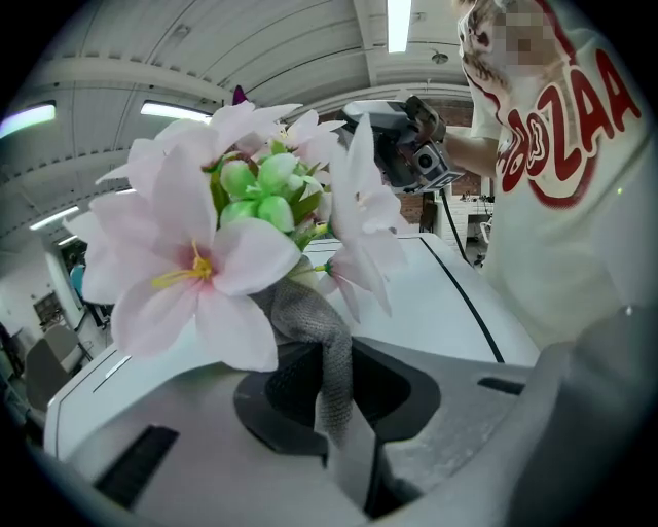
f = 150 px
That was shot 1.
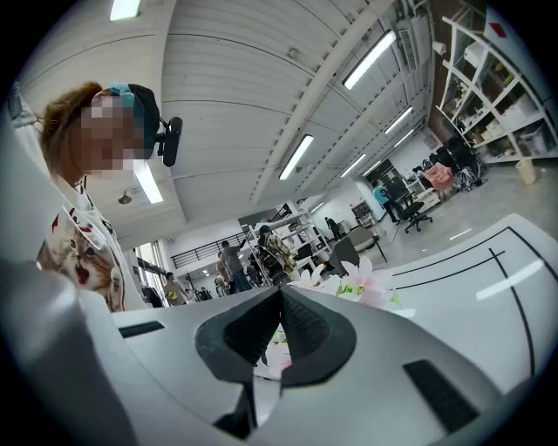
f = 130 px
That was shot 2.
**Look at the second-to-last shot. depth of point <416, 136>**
147 mm

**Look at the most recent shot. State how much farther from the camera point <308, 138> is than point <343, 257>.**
542 mm

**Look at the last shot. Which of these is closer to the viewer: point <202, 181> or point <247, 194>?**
point <202, 181>

